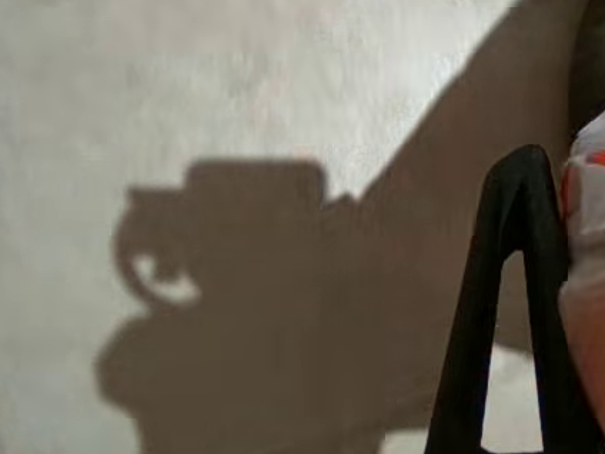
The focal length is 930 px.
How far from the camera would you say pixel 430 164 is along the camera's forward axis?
36.4cm

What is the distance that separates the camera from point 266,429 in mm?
371

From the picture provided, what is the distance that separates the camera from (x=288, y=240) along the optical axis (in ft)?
1.206

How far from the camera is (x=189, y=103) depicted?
1.200 feet

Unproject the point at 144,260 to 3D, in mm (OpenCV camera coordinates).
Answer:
(-58, 13, 369)

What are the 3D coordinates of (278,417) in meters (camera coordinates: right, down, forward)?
(-0.008, 0.075, 0.371)

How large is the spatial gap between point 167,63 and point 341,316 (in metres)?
0.117

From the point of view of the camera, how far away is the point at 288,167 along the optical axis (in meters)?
0.366

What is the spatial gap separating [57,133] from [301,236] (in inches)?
3.85

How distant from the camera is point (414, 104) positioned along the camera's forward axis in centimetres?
36.3

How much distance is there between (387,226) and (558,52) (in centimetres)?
9.8

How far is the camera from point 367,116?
0.364 m

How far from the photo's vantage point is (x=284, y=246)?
0.368m

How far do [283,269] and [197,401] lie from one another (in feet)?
0.199

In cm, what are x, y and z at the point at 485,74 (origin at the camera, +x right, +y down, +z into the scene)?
(7.3, -6.0, 36.1)

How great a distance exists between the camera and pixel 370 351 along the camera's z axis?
369 mm
